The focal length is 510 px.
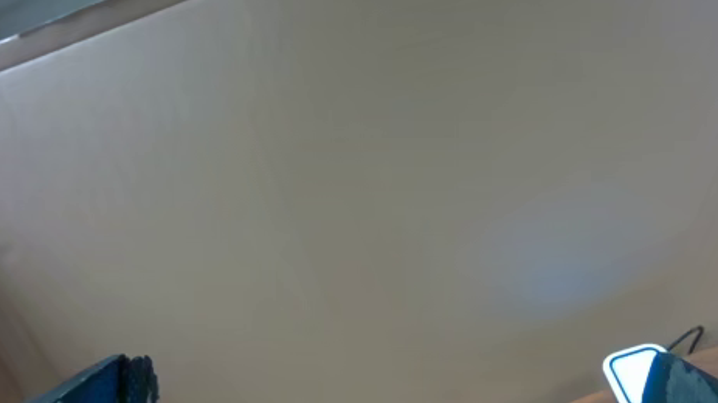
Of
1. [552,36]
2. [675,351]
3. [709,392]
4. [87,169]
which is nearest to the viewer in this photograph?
[709,392]

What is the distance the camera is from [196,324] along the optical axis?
0.758 metres

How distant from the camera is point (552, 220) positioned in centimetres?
72.0

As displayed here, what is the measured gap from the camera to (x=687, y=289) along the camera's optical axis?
738 mm

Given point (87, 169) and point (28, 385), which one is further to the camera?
point (28, 385)

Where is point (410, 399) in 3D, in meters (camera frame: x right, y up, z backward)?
(0.082, -0.311, -0.785)

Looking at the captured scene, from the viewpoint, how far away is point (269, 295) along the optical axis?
0.748 m

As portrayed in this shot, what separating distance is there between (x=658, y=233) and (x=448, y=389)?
0.400 meters

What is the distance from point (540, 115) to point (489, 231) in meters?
0.180

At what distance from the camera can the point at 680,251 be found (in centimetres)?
72.5

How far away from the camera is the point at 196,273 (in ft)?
2.430

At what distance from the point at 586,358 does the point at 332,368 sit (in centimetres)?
40.0

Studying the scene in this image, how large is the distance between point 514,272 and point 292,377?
0.374 meters

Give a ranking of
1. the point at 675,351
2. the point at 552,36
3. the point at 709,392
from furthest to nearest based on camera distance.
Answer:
the point at 675,351 > the point at 552,36 > the point at 709,392

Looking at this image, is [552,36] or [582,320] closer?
[552,36]

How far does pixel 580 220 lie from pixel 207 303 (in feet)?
1.843

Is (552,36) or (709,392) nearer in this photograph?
(709,392)

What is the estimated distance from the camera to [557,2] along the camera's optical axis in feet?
2.151

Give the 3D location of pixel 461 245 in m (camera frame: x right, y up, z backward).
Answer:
(0.151, -0.065, -0.731)

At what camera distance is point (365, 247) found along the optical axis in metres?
0.732

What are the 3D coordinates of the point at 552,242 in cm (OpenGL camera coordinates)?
(28.8, -6.1, -72.7)

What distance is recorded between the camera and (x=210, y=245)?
73.2cm

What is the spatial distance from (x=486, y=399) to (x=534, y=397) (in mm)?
78
